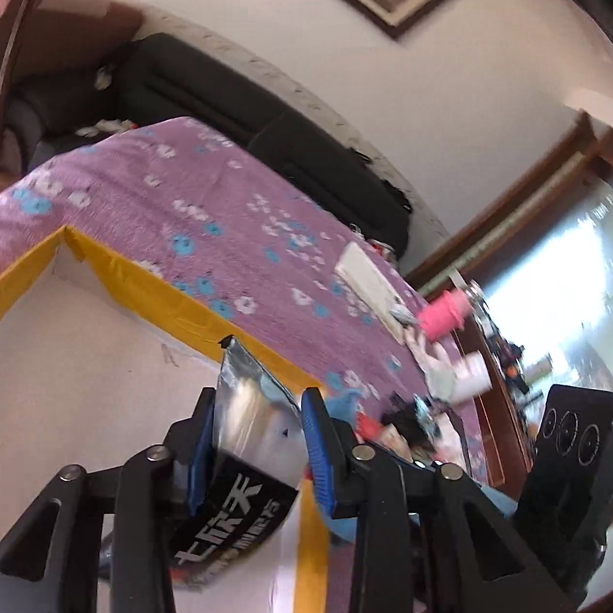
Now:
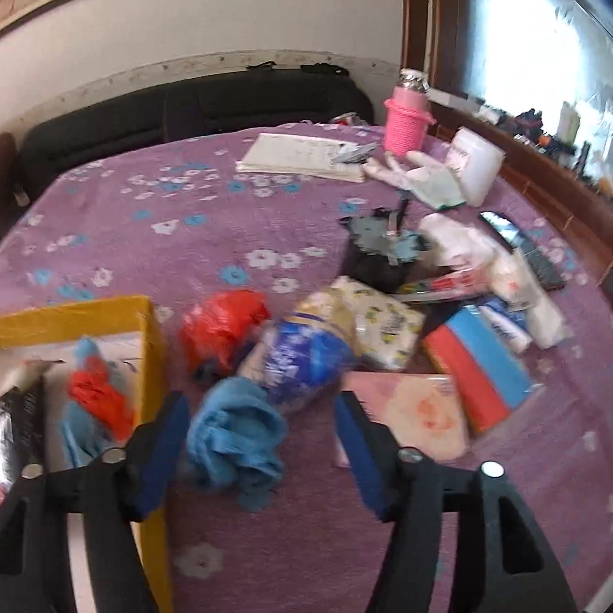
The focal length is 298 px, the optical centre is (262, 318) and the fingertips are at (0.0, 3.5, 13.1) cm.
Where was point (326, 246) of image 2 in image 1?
[379, 391]
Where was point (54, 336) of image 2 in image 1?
[199, 344]
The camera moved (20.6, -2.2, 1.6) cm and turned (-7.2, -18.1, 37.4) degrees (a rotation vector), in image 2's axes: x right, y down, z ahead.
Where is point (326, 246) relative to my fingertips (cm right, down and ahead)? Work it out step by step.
In image 1: (379, 391)
Lens distortion: too large to triangulate
Depth: about 28.1 cm
Right of the camera: about 6.3 cm
Down from the camera: about -7.1 cm
Offset = (right, down, depth) - fingertips = (6.3, -7.1, 28.1) - (0.0, 3.5, 13.1) = (6.3, -10.6, 15.0) cm
Between the fingers? no
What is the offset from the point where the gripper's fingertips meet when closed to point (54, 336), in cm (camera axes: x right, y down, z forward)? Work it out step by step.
In image 1: (199, 344)
Lens distortion: too large to triangulate
Depth: about 19.5 cm
Right of the camera: about -16.6 cm
Down from the camera: about 1.4 cm
Offset = (right, down, depth) - fingertips = (-16.6, 1.4, 19.5) - (0.0, 3.5, 13.1) = (-16.6, -2.1, 6.4) cm
Between the fingers? no
